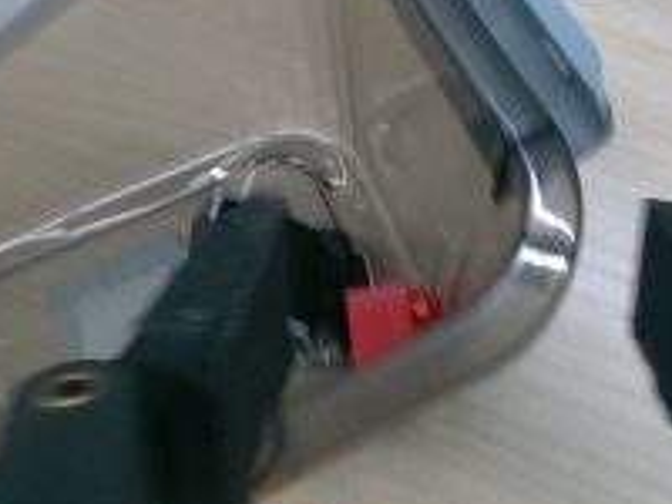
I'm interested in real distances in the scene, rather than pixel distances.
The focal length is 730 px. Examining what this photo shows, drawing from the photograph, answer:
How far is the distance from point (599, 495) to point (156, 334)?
196 mm

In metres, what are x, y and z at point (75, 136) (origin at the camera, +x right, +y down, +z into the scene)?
(-0.106, -0.048, 0.307)

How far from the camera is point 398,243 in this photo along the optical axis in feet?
0.884

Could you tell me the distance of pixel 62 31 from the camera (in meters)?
0.330

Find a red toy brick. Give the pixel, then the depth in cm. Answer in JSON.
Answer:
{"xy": [391, 317], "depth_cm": 22.2}

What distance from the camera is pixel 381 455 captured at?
0.243m

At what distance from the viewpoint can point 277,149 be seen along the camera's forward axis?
292mm

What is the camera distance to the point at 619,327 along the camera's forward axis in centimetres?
24.8

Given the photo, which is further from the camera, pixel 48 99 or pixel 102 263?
pixel 48 99

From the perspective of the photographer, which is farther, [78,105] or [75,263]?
[78,105]

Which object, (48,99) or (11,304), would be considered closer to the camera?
(11,304)

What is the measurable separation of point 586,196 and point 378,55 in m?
0.111

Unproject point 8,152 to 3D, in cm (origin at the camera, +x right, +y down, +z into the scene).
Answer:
(-13.3, -4.1, 30.8)

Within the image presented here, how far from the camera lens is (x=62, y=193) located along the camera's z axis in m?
0.297

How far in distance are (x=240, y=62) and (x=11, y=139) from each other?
0.323 feet

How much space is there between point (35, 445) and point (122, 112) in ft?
0.863

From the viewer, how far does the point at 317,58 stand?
25.5 cm

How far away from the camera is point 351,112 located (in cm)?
26.5
